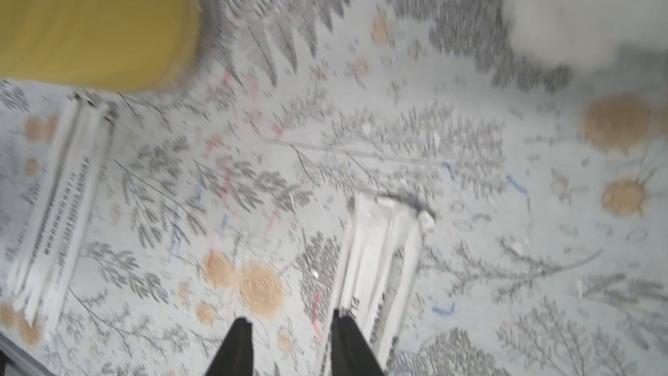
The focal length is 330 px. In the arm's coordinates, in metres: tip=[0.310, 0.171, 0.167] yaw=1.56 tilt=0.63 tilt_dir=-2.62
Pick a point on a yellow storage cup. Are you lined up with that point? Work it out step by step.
Yellow storage cup: pixel (90, 15)
Spot straight below the gripper: (365, 239)
Gap right in the picture: about -0.124 m
Gap up in the picture: about 0.118 m
Picture right, in the arm's axes = (cos(yaw), sin(yaw)) = (cos(1.56), sin(1.56)) = (0.011, 1.000)
Picture up, in the arm's axes = (-sin(yaw), cos(yaw)) = (-1.000, 0.011)
Move = gap right * picture right + gap up * picture up = -0.124 * (0.011, 1.000) + 0.118 * (-1.000, 0.011) = (-0.119, -0.123) m
New position = tip + move = (0.310, 0.171) + (-0.119, -0.123) = (0.191, 0.048) m
Length of the move = sqrt((-0.119)^2 + (-0.123)^2) = 0.171 m
Lined up (within 0.02 m)? 0.171 >= 0.02, so no
